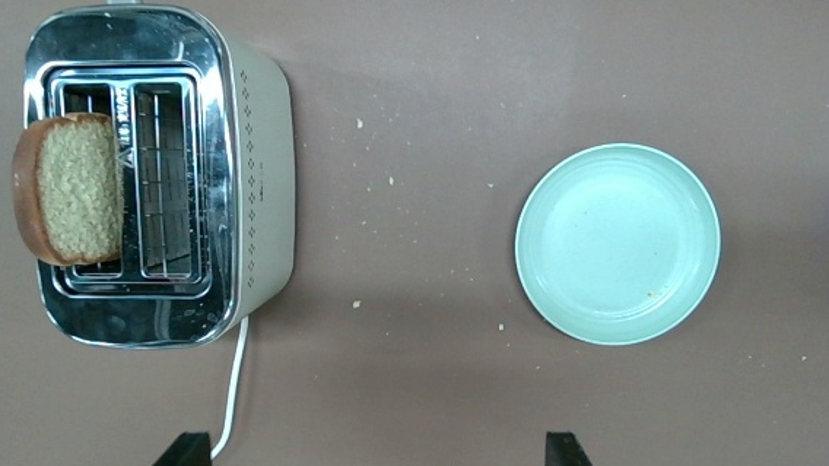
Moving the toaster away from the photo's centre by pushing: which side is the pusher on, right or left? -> Right.
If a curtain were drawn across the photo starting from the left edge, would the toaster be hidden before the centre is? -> Yes.
